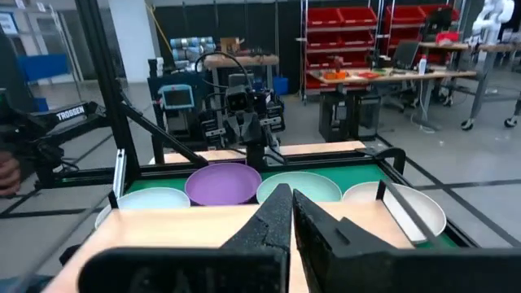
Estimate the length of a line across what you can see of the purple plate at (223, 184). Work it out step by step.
Actual size: about 18.9 cm
Opposite edges: (184, 185), (260, 182)
Apparent size = sqrt((260 - 184)^2 + (185 - 182)^2) = 76 px
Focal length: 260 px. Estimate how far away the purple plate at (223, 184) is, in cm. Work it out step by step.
Distance = focal length * actual size / apparent size = 260 * 18.9 / 76 = 64.7 cm
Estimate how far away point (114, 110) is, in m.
0.676
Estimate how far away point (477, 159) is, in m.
2.443
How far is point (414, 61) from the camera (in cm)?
341.8
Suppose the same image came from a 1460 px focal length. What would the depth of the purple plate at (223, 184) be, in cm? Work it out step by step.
Distance = focal length * actual size / apparent size = 1460 * 18.9 / 76 = 363.1 cm
